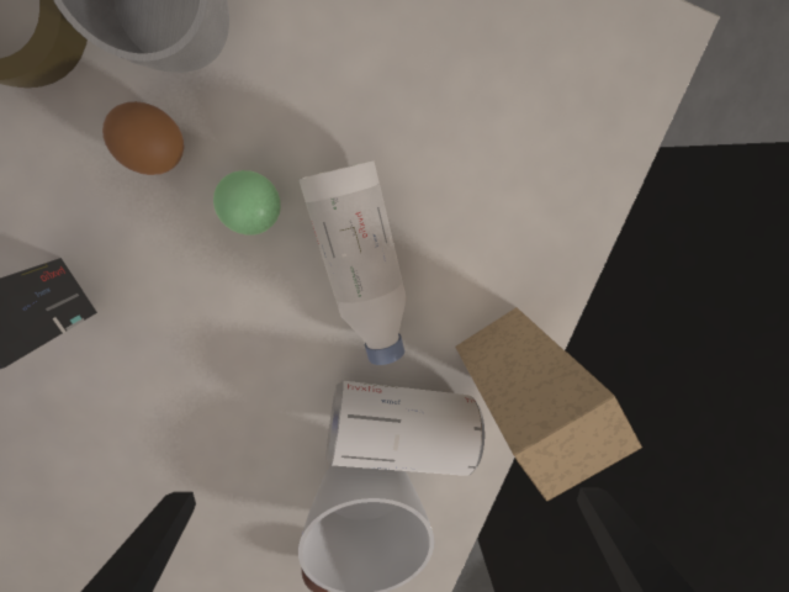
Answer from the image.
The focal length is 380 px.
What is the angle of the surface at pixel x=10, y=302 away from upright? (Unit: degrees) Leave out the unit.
0

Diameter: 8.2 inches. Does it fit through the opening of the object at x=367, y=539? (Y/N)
N

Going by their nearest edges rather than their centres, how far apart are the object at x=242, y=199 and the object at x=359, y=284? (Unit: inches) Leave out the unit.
0.7

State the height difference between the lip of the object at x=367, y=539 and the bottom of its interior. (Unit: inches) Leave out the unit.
2.4

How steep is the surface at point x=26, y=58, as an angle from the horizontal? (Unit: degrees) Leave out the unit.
0

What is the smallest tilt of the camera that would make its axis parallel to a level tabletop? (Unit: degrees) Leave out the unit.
69

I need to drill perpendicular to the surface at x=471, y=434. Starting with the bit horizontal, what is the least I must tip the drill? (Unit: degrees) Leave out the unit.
52

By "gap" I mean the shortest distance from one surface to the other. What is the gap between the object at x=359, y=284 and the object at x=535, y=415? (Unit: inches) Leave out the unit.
2.0

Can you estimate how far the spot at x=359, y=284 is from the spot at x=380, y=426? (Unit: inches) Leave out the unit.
4.4

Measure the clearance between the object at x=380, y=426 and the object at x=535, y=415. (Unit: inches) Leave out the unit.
0.4

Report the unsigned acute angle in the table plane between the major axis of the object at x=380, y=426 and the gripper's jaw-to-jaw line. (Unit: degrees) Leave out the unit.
11

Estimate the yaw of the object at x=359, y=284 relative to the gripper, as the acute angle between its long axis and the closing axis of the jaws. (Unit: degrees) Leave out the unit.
77

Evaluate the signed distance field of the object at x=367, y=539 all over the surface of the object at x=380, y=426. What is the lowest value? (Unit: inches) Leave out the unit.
0.5

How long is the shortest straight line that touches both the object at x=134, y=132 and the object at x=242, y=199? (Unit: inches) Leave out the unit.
1.1

